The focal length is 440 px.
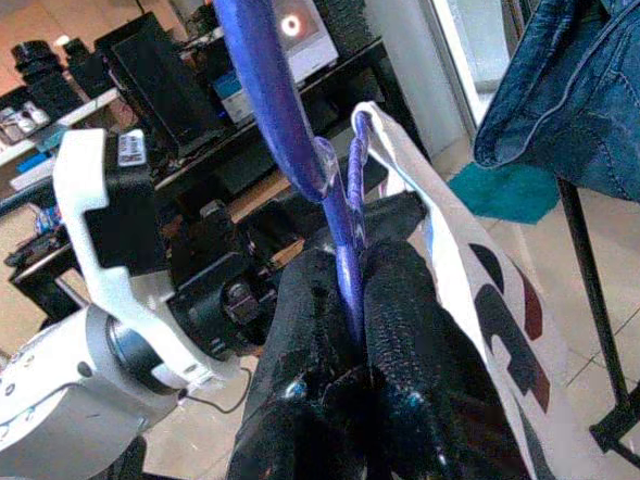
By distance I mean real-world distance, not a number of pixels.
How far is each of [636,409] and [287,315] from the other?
3.333ft

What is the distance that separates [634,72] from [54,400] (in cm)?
39.7

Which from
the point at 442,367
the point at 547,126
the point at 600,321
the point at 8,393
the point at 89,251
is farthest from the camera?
the point at 600,321

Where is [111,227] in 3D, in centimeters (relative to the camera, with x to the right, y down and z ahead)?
(-5.9, -0.4, 12.7)

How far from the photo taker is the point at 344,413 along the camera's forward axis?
63 mm

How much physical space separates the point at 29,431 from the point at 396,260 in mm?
164

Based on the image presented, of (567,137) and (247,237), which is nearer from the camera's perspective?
(247,237)

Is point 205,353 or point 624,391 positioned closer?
point 205,353

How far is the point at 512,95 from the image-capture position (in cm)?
43.4

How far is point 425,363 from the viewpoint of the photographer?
6.1 cm

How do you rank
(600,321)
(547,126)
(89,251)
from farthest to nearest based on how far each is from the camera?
(600,321)
(547,126)
(89,251)

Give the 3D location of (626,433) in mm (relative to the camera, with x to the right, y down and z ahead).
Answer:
(574, 363, 825)

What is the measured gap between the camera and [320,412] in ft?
0.20

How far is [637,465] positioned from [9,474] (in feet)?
3.11

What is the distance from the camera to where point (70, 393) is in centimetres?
17.0

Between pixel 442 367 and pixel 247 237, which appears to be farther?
pixel 247 237

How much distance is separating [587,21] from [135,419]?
1.447 feet

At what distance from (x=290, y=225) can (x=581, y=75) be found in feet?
0.87

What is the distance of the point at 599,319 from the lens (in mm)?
768

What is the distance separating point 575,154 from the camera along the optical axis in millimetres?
387

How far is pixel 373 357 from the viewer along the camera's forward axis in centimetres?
6.4

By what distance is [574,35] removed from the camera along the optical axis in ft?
1.23

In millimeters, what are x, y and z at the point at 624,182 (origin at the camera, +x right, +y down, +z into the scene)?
(249, -47, 354)
